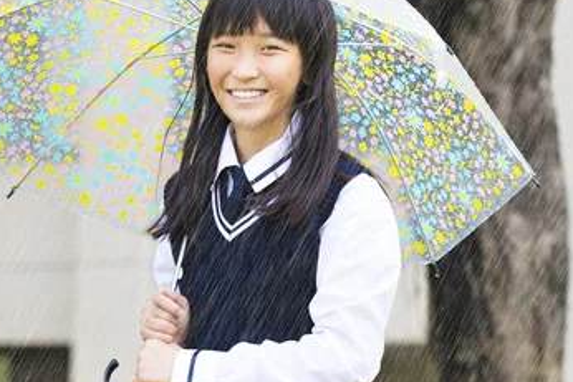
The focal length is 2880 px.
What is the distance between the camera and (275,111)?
17.4 feet

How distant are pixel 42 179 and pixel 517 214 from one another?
3.45 m

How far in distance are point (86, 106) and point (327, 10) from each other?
113 centimetres

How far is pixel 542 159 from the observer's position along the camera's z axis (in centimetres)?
956

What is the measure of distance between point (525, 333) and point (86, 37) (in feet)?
11.2

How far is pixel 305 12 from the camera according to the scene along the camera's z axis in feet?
17.4

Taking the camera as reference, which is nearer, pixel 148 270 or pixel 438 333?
pixel 438 333

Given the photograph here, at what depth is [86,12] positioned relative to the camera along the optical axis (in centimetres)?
642

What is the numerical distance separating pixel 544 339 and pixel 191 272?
14.5 feet

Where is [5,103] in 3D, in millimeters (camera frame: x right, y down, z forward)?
(-620, -194, 6378)

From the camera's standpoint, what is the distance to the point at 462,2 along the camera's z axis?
31.5 ft

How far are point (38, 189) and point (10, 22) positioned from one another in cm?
37

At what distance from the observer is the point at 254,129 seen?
5355mm

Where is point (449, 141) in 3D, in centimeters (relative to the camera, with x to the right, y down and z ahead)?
(35, -11, 619)

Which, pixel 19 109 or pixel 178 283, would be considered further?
pixel 19 109

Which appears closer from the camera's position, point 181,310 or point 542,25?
point 181,310

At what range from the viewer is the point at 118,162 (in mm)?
6389

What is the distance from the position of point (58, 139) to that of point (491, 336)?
11.0 feet

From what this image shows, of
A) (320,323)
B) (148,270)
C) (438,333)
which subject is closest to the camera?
(320,323)

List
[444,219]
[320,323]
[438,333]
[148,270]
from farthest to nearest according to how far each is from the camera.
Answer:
[148,270] → [438,333] → [444,219] → [320,323]

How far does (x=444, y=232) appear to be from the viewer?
616 centimetres

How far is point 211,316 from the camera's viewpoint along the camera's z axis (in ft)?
17.0

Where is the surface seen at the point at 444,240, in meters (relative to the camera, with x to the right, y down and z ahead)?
(0.34, 0.11, 6.14)
